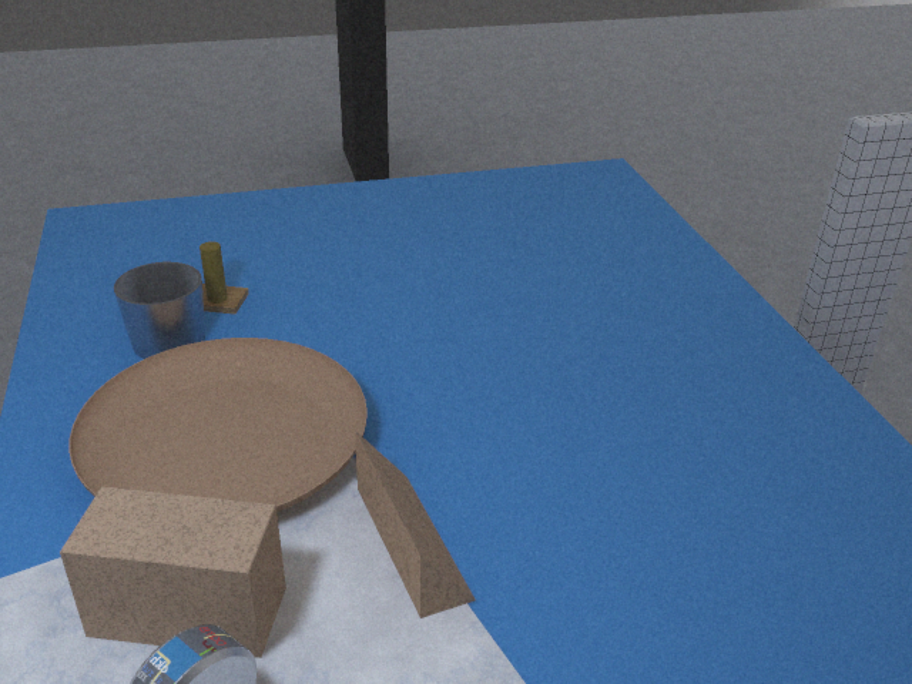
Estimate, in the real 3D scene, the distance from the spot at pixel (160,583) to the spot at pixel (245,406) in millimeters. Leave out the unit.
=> 284
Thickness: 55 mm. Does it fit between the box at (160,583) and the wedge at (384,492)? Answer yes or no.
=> yes
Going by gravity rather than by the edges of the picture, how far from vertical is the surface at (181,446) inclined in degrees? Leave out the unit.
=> 90
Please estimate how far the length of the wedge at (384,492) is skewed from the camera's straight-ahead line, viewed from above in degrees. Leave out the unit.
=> 24
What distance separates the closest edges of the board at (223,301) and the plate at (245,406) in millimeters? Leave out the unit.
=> 97
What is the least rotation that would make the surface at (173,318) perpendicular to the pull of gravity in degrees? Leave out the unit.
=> 85
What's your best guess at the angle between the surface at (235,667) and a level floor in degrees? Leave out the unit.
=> 90
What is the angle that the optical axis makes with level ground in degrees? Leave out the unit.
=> 34
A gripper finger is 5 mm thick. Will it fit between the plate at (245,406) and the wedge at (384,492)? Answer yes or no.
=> yes
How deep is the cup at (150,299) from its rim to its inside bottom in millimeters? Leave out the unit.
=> 65
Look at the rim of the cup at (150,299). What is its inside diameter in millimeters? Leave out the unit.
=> 80
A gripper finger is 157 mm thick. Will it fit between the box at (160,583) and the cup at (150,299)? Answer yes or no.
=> yes
